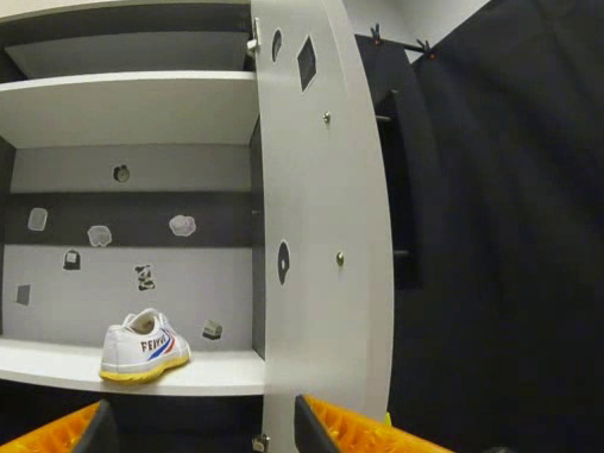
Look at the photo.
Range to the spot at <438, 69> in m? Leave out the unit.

1.119

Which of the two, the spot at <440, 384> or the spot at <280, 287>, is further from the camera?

spot at <440, 384>

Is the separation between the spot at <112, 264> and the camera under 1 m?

yep

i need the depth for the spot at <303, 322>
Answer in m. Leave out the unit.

0.286

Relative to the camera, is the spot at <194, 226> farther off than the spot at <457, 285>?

nope

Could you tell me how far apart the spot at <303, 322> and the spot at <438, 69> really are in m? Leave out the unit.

1.166

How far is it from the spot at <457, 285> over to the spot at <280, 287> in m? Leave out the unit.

0.736

